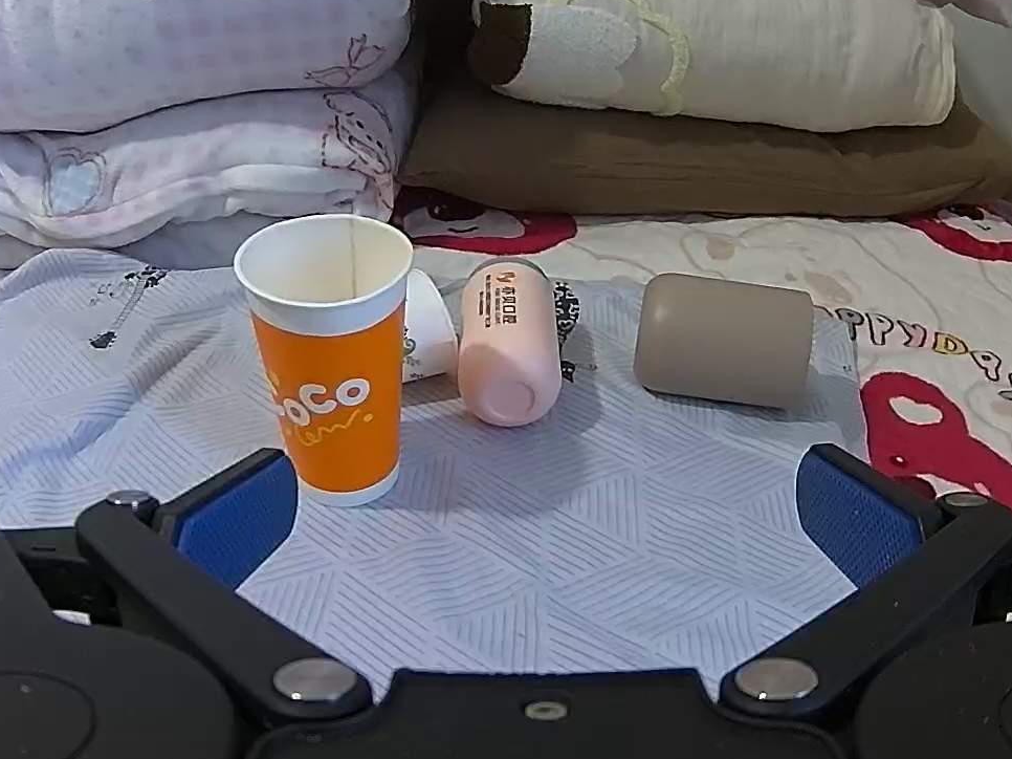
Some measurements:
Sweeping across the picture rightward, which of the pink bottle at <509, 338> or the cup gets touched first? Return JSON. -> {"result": "the cup"}
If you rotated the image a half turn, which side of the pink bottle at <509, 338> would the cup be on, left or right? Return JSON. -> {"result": "right"}
